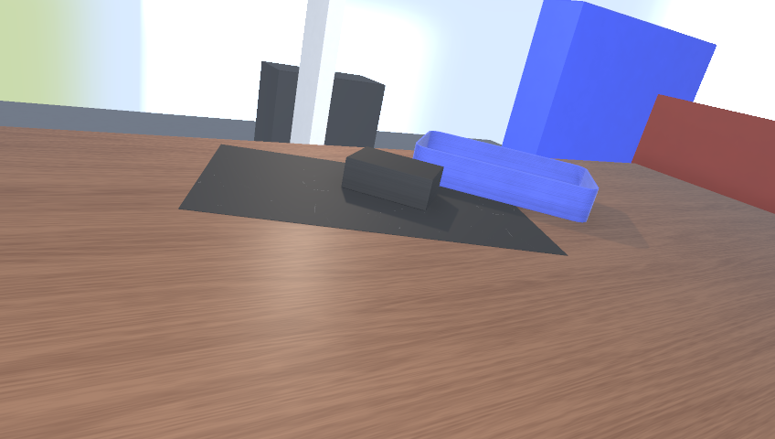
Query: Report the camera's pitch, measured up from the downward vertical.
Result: 69°
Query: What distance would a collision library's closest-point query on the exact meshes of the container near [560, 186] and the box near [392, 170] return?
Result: 5 cm
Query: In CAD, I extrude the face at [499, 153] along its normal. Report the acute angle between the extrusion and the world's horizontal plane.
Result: 0°
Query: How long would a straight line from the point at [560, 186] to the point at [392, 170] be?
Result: 28 cm
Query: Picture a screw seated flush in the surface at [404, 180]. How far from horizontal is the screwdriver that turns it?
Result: 0°
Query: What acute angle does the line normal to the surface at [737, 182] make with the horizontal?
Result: 0°
